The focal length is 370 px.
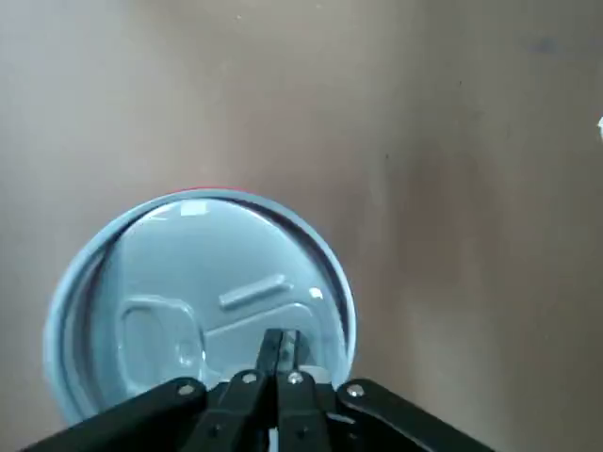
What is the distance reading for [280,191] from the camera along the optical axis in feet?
1.41

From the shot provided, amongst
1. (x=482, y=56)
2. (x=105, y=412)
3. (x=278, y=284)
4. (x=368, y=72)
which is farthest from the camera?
(x=482, y=56)

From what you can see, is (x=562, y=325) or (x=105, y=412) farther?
(x=562, y=325)

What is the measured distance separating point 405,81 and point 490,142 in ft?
0.48

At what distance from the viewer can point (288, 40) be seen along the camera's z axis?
0.44 m

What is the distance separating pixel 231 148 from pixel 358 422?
36.4 centimetres

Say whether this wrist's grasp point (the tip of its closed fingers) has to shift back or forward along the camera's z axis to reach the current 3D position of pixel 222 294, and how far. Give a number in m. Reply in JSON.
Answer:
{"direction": "forward", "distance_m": 0.029}

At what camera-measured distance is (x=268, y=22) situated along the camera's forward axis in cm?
43.6

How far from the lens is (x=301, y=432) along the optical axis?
0.257ft

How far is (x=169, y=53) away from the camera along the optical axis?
407 mm

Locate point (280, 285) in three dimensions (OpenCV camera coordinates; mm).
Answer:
(-11, 27, 184)

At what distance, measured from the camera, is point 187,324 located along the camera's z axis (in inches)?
7.29

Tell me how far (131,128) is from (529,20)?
57.0cm

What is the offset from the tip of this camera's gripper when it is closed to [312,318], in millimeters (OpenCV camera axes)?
(13, -7, 28)

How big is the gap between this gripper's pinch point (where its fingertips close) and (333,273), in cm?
5.0

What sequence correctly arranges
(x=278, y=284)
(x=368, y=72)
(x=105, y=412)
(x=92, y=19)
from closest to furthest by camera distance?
1. (x=105, y=412)
2. (x=278, y=284)
3. (x=92, y=19)
4. (x=368, y=72)

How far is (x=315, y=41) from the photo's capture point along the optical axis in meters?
0.45

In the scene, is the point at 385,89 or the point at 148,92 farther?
the point at 385,89

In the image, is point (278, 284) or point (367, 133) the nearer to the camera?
point (278, 284)

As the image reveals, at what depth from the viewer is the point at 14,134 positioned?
368 mm

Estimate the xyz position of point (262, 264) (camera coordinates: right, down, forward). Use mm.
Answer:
(-20, 16, 183)

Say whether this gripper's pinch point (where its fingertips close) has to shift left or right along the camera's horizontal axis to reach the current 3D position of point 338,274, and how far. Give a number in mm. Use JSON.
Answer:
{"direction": "right", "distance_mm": 27}

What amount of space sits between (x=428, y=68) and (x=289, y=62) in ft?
0.62

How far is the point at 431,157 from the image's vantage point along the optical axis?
18.85 inches

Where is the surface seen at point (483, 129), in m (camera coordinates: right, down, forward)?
(0.249, -0.140, 0.500)

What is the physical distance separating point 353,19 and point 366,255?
30.1 centimetres

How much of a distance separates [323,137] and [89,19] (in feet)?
0.93
